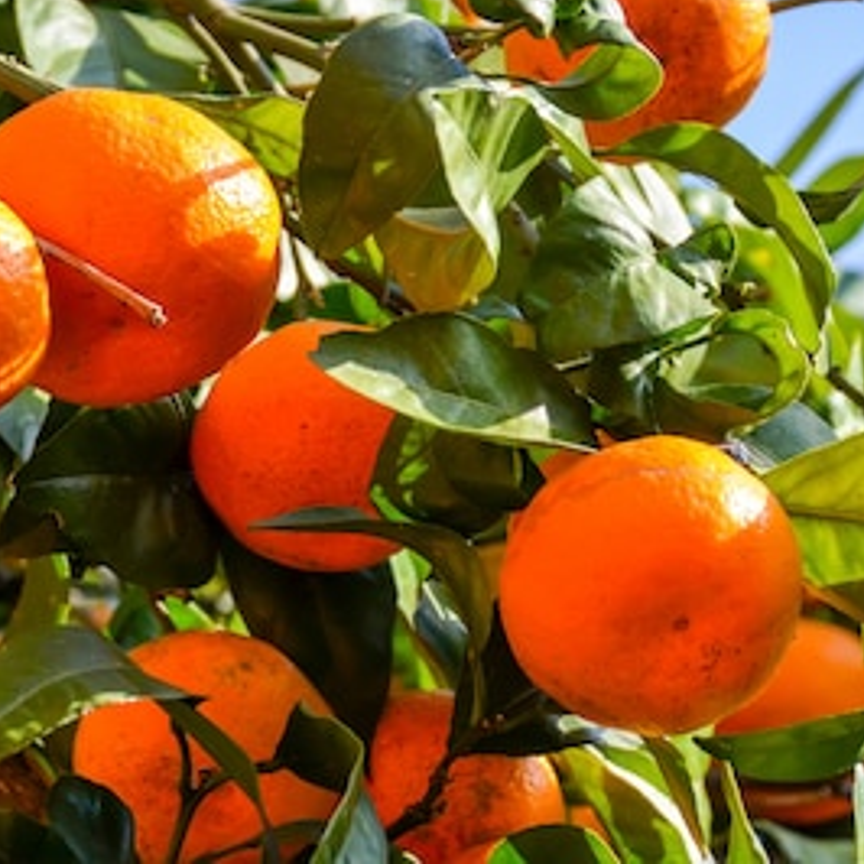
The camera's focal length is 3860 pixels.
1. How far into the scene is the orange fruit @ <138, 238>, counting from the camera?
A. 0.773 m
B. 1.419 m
A
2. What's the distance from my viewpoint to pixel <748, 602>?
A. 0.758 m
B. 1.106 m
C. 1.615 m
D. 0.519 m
A
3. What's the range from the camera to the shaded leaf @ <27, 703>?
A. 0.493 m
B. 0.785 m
B
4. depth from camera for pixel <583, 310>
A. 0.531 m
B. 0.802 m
B
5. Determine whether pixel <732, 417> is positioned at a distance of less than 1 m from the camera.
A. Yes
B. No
A
